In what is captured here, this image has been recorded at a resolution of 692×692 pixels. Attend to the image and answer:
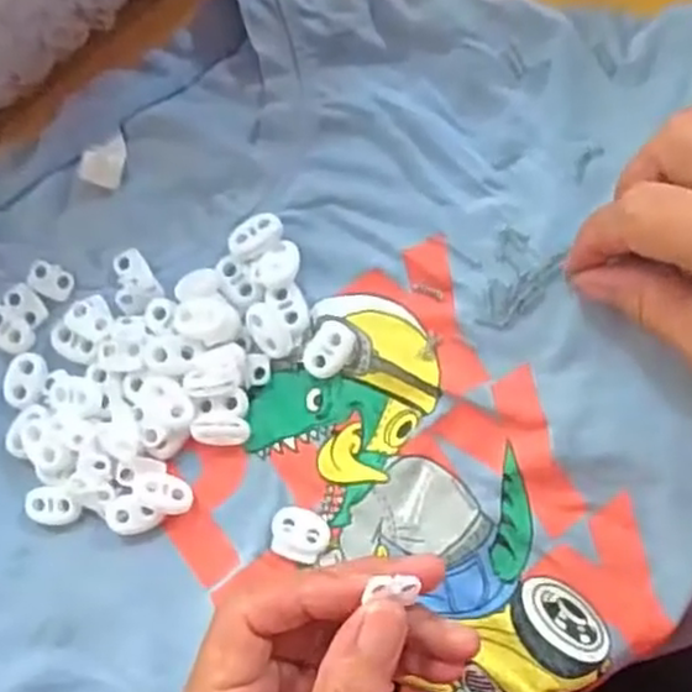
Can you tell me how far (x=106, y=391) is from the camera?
0.329 meters

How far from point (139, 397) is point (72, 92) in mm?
131

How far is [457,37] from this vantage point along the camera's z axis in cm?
33.4

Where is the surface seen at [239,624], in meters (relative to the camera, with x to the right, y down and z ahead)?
(-0.033, 0.087, 0.251)

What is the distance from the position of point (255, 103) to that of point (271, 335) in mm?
97

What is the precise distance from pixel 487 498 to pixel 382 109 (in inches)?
6.17

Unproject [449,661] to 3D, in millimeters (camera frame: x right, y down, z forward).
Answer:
(34, 105, 264)

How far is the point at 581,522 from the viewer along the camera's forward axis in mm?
301

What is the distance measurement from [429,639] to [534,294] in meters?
0.137

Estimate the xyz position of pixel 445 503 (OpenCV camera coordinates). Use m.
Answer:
(0.038, 0.060, 0.310)

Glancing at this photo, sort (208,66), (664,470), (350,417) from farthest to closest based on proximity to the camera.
(208,66)
(350,417)
(664,470)

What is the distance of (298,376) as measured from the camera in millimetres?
327

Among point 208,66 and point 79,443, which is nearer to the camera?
point 79,443

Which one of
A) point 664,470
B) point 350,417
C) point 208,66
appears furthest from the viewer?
point 208,66

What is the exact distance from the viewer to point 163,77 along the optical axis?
0.354 m

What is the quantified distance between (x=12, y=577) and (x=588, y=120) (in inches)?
11.38

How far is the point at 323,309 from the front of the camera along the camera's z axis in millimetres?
327

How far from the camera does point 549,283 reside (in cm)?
32.0

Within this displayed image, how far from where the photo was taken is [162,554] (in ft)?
1.068

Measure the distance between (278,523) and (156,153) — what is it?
15.8 centimetres

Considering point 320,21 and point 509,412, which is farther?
point 320,21

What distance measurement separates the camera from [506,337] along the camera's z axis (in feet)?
1.045

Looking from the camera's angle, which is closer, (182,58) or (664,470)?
(664,470)
